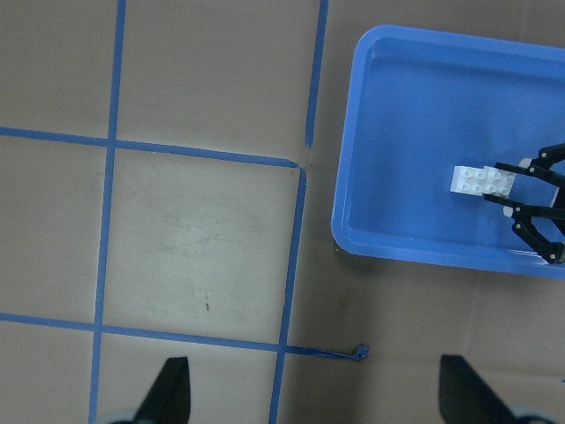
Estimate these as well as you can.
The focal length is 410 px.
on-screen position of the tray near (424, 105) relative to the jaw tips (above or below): above
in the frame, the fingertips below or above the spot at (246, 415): above
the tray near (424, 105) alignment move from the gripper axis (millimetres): right: 157 / up: 153
